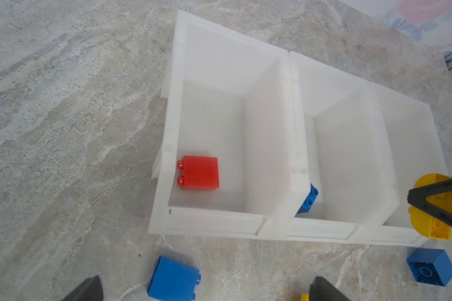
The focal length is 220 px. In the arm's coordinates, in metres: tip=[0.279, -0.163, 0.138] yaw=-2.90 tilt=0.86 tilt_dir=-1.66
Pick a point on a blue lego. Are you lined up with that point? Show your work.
Blue lego: pixel (174, 281)
Spot straight below the gripper: (163, 262)
Gap right in the picture: about 0.011 m
Gap up in the picture: about -0.015 m
Picture right, in the arm's axes = (cos(yaw), sin(yaw)) = (cos(-2.90), sin(-2.90)) = (-0.971, -0.239)
Picture up, in the arm's axes = (-sin(yaw), cos(yaw)) = (0.239, -0.971)
Move = gap right * picture right + gap up * picture up = 0.011 * (-0.971, -0.239) + (-0.015) * (0.239, -0.971) = (-0.014, 0.012) m
Target = tip + move = (0.279, -0.163) + (-0.014, 0.012) = (0.265, -0.151) m
Length of the move = sqrt((-0.014)^2 + 0.012^2) = 0.018 m
Lined up (within 0.02 m)? 0.018 < 0.02, so yes
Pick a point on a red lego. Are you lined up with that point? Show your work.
Red lego: pixel (200, 168)
Spot straight below the gripper: (163, 262)
Gap right in the picture: about 0.033 m
Gap up in the picture: about 0.083 m
Picture right, in the arm's axes = (cos(yaw), sin(yaw)) = (cos(-2.90), sin(-2.90)) = (-0.971, -0.239)
Picture up, in the arm's axes = (-sin(yaw), cos(yaw)) = (0.239, -0.971)
Move = gap right * picture right + gap up * picture up = 0.033 * (-0.971, -0.239) + 0.083 * (0.239, -0.971) = (-0.012, -0.088) m
Target = tip + move = (0.279, -0.163) + (-0.012, -0.088) = (0.267, -0.251) m
Length of the move = sqrt((-0.012)^2 + (-0.088)^2) = 0.089 m
Lined up (within 0.02 m)? 0.089 >= 0.02, so no
